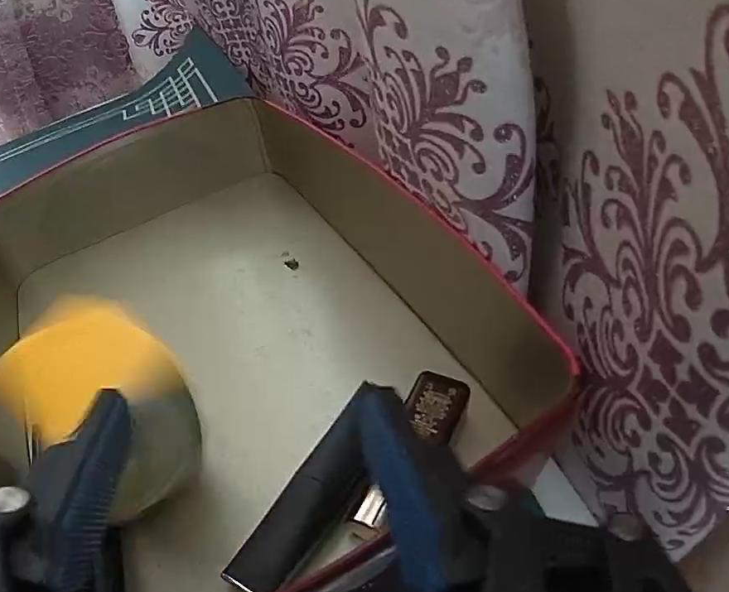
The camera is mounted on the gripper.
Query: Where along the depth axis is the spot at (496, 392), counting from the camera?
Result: Estimated at 18.0 cm.
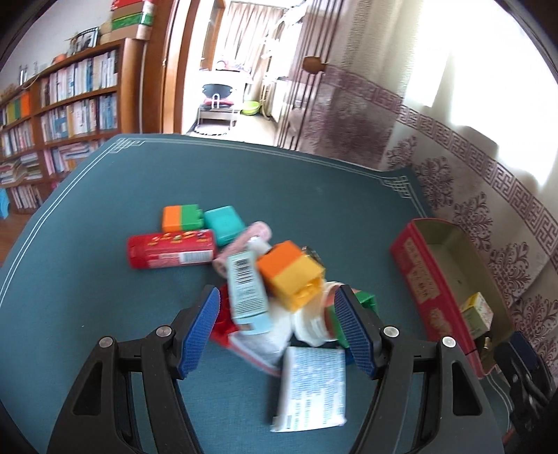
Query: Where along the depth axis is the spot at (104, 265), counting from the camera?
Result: Estimated at 18.1 cm.
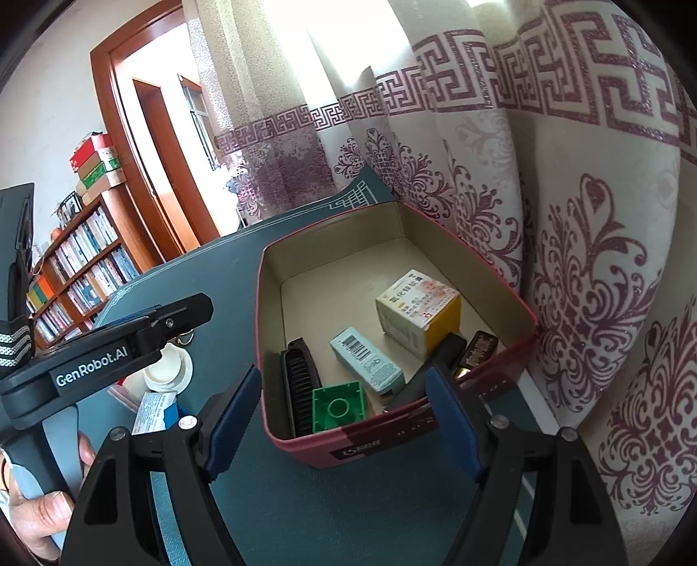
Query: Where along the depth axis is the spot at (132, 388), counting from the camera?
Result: Estimated at 22.8 cm.
